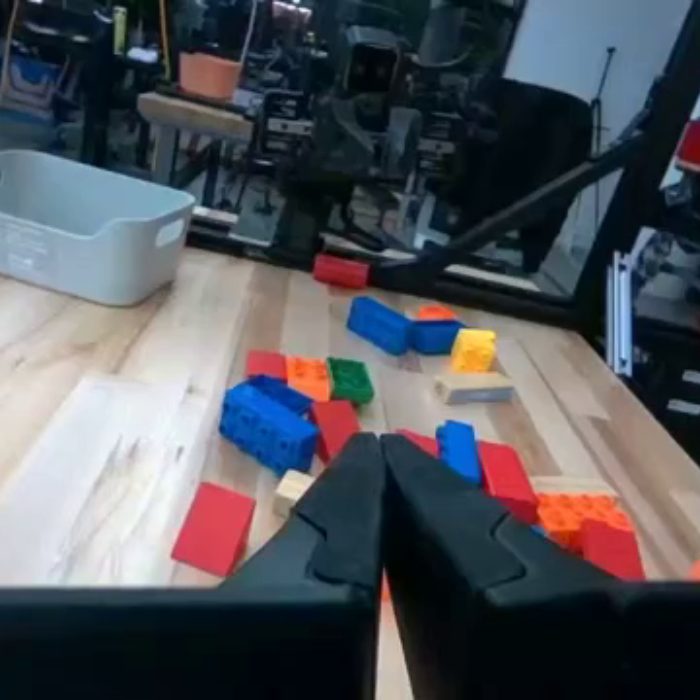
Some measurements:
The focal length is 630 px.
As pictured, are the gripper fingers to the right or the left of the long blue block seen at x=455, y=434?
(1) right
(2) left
(2)
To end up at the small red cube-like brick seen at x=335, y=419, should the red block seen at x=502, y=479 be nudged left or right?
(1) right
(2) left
(2)
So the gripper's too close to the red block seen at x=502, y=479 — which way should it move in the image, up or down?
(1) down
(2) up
(2)
